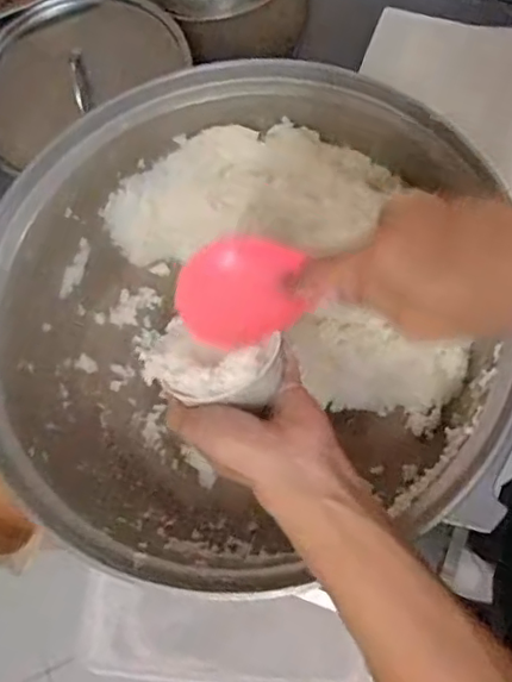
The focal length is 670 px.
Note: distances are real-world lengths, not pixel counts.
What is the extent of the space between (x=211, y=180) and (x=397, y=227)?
1.283ft

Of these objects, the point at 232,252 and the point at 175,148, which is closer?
the point at 232,252

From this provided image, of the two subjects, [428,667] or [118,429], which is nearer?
[428,667]

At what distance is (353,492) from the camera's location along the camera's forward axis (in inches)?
15.98

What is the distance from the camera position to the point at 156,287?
0.756 metres

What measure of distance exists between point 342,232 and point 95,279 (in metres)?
0.280

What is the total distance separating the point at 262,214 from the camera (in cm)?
70.0

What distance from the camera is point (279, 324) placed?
1.331 feet

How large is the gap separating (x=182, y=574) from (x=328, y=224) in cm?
35.6

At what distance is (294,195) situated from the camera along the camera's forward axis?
2.215ft

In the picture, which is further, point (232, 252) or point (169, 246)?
point (169, 246)

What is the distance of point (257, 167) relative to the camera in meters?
0.677

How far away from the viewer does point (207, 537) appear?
0.652 meters

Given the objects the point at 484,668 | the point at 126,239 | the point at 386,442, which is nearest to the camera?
the point at 484,668

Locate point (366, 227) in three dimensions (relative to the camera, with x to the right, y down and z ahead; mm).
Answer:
(110, -114, 657)

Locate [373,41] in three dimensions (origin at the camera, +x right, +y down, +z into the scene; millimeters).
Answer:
(167, -427, 924)

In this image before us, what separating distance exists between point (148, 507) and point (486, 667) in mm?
377

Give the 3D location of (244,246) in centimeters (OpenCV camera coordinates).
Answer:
(-0.6, -5.8, 40.2)

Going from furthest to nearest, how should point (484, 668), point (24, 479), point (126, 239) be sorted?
1. point (126, 239)
2. point (24, 479)
3. point (484, 668)

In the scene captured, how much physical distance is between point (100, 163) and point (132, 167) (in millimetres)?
33

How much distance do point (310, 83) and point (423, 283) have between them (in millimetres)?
359

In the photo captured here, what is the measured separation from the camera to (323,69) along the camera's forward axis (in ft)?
2.004

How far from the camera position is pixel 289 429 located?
437 mm
